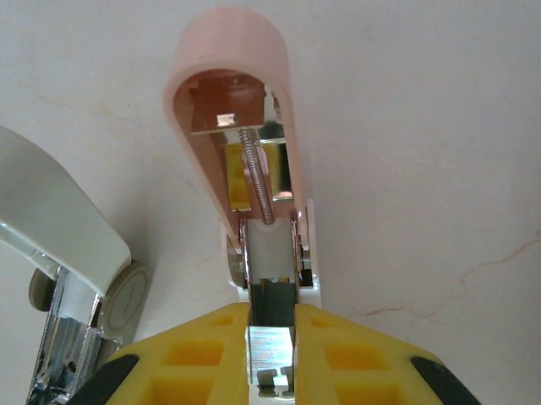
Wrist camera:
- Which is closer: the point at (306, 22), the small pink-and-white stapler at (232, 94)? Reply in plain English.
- In the comparison between the point at (306, 22) and the small pink-and-white stapler at (232, 94), the closer to the camera is the small pink-and-white stapler at (232, 94).
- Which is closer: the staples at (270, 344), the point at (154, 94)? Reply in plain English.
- In the comparison between the staples at (270, 344) and the point at (154, 94), the closer to the camera is the staples at (270, 344).
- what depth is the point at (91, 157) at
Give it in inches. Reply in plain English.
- The point at (91, 157) is at a depth of 5.0 in.
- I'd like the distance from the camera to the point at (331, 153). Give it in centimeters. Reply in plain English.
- In this image, the depth of the point at (331, 153) is roughly 11.6 cm.
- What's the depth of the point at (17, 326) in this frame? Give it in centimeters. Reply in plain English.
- Looking through the camera, the point at (17, 326) is about 12.9 cm away.
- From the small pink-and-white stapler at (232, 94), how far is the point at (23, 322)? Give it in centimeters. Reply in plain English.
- The point at (23, 322) lies at a distance from the small pink-and-white stapler at (232, 94) of about 12.9 cm.
